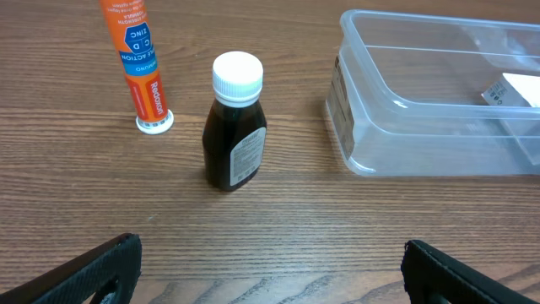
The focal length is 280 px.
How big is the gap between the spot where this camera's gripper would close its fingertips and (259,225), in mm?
124

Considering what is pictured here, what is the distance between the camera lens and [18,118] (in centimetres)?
25.0

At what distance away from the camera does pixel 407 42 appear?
274mm

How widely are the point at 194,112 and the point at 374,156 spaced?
7.07 inches

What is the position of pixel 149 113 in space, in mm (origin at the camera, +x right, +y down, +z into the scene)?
(-109, -35, 243)

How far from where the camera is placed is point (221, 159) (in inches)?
7.62

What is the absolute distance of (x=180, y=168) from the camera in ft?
0.786

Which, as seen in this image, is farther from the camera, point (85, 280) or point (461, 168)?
point (461, 168)

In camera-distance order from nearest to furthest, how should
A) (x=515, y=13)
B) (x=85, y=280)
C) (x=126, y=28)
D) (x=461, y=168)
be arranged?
(x=85, y=280) → (x=126, y=28) → (x=461, y=168) → (x=515, y=13)

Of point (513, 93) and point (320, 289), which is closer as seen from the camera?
point (320, 289)

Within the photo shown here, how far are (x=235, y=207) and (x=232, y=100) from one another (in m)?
0.099

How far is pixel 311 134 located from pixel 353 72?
80mm

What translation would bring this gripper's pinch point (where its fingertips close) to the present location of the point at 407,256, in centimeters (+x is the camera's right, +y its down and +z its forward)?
(4.7, 0.2, -0.2)

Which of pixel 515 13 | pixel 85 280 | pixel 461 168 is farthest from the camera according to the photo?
pixel 515 13

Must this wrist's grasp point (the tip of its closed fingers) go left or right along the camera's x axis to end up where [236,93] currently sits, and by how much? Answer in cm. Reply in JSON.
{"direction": "left", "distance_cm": 1.9}

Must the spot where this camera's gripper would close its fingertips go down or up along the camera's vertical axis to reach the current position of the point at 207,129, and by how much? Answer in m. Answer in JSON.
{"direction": "up", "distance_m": 0.050}

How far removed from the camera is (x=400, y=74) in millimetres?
308

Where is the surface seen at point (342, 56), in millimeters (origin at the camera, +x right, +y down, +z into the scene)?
(63, -86, 244)

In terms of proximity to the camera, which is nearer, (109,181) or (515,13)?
(109,181)

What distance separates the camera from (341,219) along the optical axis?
229 millimetres

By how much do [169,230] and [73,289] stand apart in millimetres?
145

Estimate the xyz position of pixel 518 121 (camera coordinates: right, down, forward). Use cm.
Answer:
(18.1, -2.3, 19.9)

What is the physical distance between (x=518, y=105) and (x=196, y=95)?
35.4 cm

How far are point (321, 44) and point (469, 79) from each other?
19.2cm

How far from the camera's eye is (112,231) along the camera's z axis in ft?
0.652

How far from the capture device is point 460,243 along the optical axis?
23.0 cm

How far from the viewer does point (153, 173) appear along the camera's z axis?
233 mm
